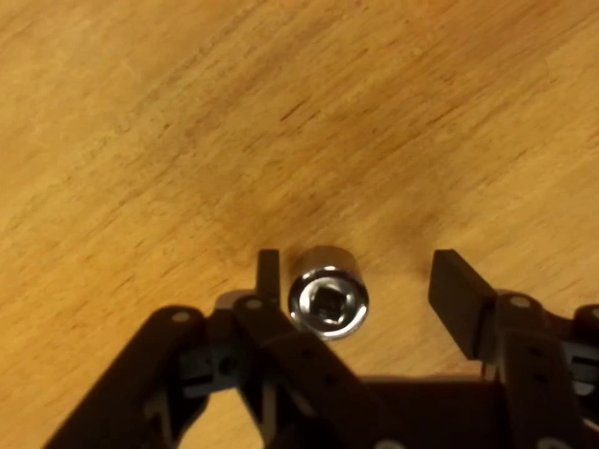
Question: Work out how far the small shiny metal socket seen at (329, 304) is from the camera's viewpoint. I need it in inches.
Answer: approx. 6.0in

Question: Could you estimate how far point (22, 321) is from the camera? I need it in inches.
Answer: approx. 7.3in

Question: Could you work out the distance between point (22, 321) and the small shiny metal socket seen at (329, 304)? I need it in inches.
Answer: approx. 5.1in

